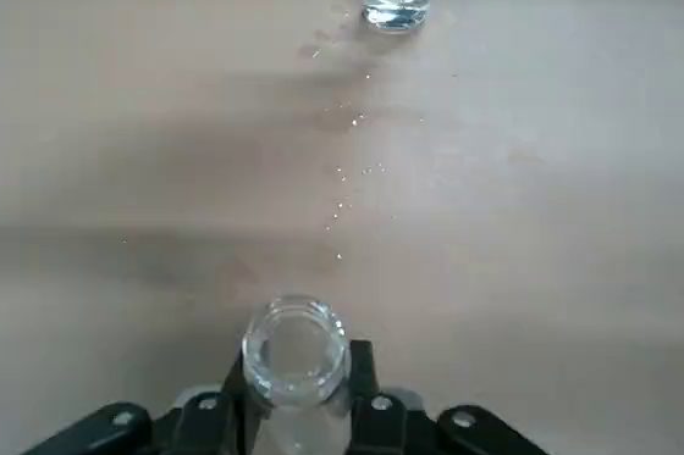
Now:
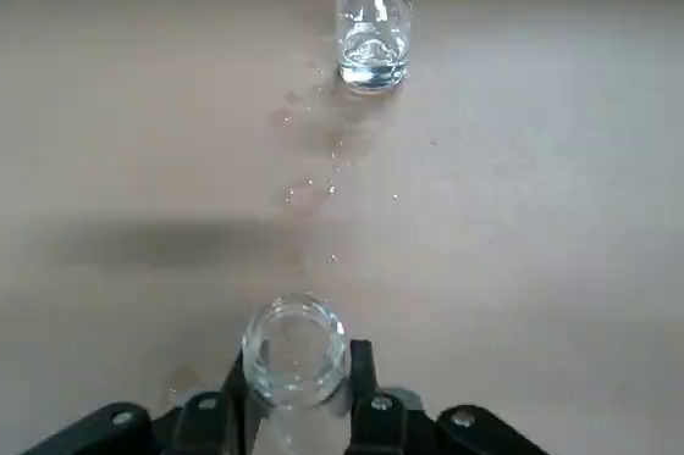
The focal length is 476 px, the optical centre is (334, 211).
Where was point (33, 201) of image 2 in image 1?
[74, 120]
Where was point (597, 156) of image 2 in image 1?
[604, 89]
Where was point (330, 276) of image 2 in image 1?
[364, 183]
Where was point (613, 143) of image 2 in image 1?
[618, 79]
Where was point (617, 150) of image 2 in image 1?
[622, 85]
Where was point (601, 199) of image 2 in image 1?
[609, 124]
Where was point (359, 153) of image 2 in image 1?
[385, 82]
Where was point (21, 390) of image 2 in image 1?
[76, 278]
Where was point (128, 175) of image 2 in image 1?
[166, 98]
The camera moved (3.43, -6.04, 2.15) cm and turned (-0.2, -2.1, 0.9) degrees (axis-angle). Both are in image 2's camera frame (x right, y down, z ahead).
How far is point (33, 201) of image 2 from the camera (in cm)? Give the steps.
Match in image 1: (74, 120)
Lens distortion: small
With the camera's turn undone = (74, 120) rotated by (0.2, 2.1, -0.9) degrees = (95, 124)
Parallax in y = 124 - 201 = -77 px
Pixels from centre = 124 - 211 = -87 px
Depth = (focal length · move down - pixels from centre · move ahead) / parallax = (476 · (-6.04) - (-87) · 2.15) / (-77) = (-2875.04 - (-187.05)) / (-77) = -2687.99 / (-77) = 34.9 cm
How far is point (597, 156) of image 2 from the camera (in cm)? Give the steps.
Match in image 1: (604, 89)
Lens distortion: small
With the camera's turn undone = (604, 89) rotated by (0.2, 2.1, -0.9) degrees = (626, 80)
Parallax in y = 80 - 156 = -76 px
Pixels from centre = 80 - 211 = -131 px
Depth = (focal length · move down - pixels from centre · move ahead) / parallax = (476 · (-6.04) - (-131) · 2.15) / (-76) = (-2875.04 - (-281.65)) / (-76) = -2593.39 / (-76) = 34.1 cm
